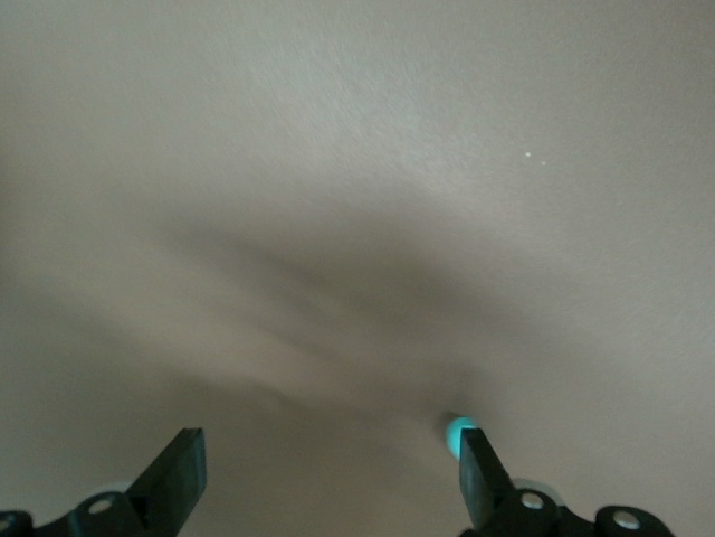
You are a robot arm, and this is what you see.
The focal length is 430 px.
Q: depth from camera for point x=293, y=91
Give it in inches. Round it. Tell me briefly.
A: Close to 7 in.
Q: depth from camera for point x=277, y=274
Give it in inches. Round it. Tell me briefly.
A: Close to 8 in.
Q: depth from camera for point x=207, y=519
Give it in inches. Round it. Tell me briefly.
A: Close to 9 in.
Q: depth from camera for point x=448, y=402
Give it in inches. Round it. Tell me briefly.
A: Close to 8 in.
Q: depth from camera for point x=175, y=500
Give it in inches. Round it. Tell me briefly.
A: Close to 5 in.
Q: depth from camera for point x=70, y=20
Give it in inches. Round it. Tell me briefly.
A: Close to 7 in.
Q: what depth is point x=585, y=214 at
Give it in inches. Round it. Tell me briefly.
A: It's roughly 7 in from the lens.
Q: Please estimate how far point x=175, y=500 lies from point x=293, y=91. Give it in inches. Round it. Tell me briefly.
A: roughly 6 in
